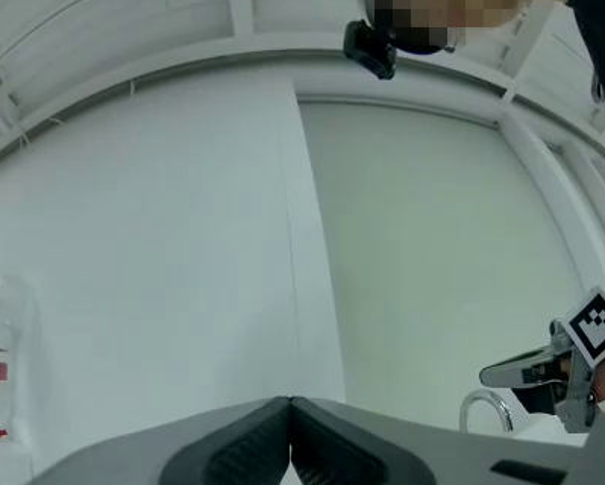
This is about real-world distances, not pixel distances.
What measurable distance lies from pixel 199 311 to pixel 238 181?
446mm

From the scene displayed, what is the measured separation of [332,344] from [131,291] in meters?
0.579

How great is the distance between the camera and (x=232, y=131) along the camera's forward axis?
0.907m

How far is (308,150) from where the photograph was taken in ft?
3.626

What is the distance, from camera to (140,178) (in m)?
0.780

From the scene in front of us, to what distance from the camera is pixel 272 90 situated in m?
1.108

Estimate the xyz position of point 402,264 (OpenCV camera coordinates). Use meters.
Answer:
(0.367, 0.073, 0.806)

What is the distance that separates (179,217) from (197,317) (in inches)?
13.35

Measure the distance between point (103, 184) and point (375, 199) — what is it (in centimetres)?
114.6

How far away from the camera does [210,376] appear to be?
44.5cm

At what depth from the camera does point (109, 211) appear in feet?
2.293

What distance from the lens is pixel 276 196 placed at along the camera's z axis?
2.360ft

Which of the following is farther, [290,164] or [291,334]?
[290,164]

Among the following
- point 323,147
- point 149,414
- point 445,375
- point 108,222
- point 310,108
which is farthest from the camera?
point 310,108

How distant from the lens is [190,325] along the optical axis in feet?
1.663

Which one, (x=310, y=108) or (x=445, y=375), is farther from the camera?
(x=310, y=108)

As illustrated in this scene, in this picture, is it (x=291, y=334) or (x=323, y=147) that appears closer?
(x=291, y=334)

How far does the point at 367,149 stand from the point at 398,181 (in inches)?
9.44

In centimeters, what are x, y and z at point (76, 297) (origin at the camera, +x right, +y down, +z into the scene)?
(-72.4, 14.5, 52.6)

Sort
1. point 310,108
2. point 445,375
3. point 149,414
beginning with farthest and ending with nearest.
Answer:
point 310,108 > point 445,375 > point 149,414

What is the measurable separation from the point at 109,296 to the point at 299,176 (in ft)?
2.317

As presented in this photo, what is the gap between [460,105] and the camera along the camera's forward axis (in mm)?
1381

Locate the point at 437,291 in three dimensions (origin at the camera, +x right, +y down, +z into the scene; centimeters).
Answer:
(49.3, 16.4, 75.7)
